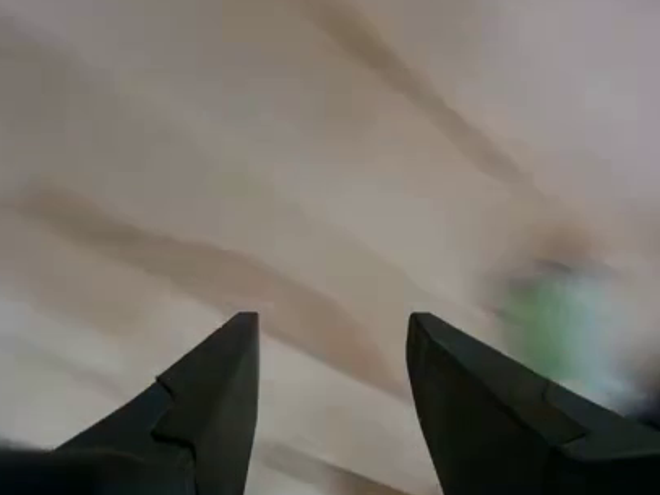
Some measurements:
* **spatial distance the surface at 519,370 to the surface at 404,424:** 12.5 cm
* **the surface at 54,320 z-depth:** 15.4 cm
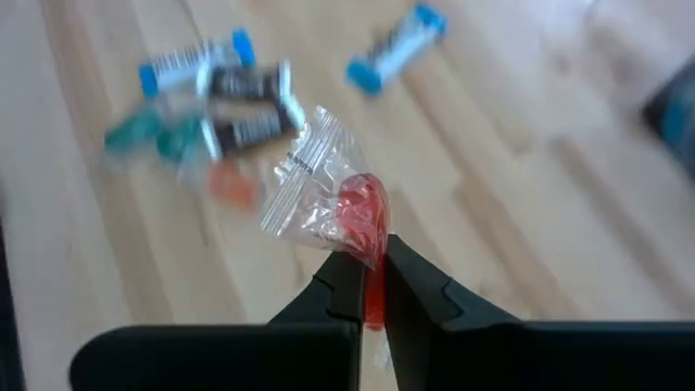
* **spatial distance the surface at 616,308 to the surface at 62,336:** 35.8 cm
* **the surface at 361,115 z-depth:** 27.6 cm
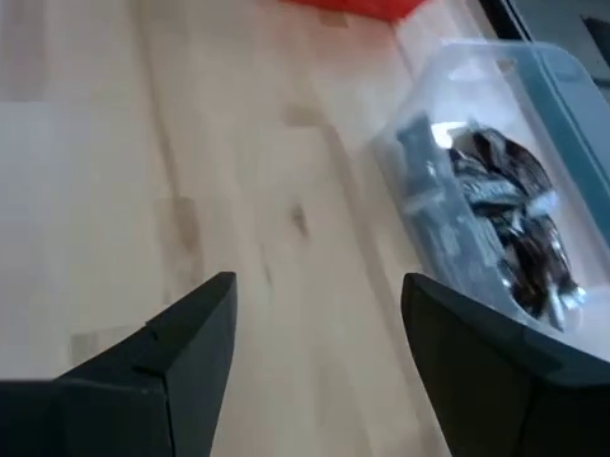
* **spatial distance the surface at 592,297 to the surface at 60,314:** 35.9 cm
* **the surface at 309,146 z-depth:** 27.5 cm
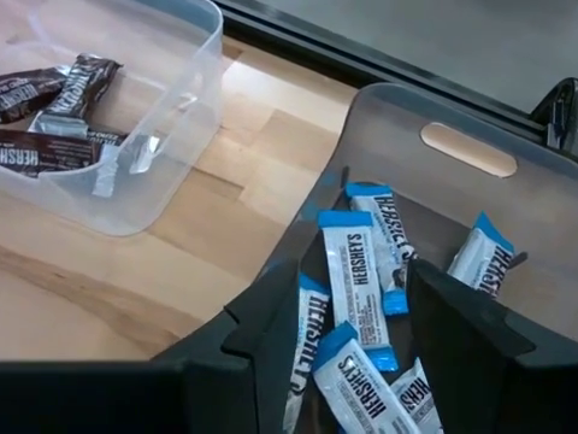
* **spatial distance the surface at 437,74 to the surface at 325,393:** 162.6 cm
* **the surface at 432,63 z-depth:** 157.6 cm
